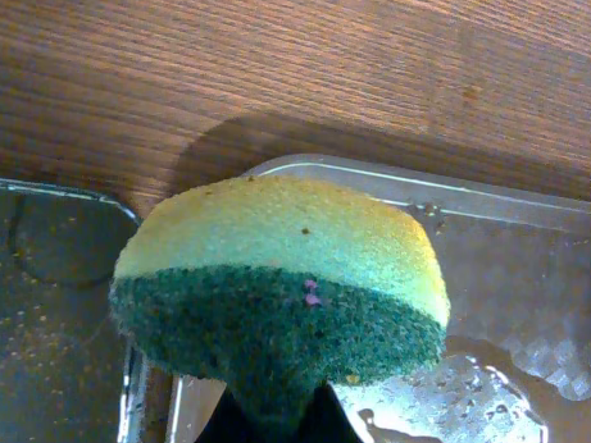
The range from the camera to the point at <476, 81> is 19.9 cm.
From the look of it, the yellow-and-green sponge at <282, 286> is 7.1 cm from the camera.
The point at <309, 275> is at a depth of 7.2 cm.
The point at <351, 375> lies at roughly 7.7 cm from the camera.
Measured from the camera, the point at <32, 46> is 15.4 cm away.
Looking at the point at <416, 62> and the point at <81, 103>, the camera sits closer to the point at <81, 103>.
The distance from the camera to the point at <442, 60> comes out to 19.3 cm.
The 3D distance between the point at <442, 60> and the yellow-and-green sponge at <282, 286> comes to 16.4 cm.
